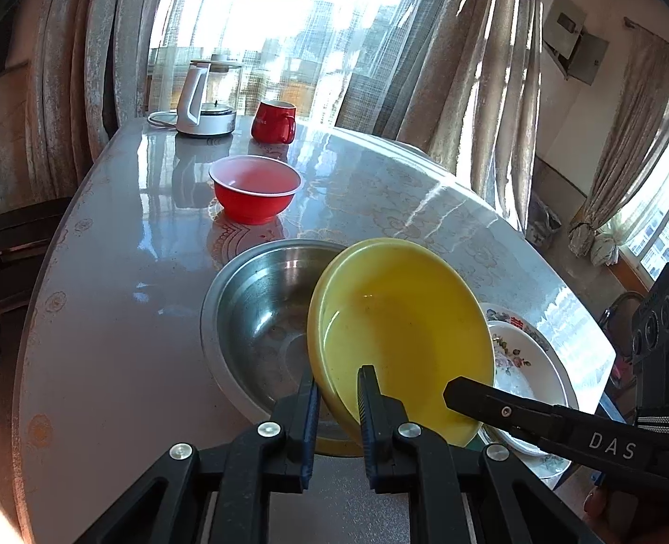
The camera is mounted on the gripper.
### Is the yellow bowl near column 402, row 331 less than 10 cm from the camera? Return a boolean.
False

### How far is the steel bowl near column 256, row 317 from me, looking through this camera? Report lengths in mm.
219

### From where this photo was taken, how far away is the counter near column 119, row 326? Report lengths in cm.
18

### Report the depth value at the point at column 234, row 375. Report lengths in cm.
14

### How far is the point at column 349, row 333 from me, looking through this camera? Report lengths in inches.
6

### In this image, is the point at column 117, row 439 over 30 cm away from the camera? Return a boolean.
False

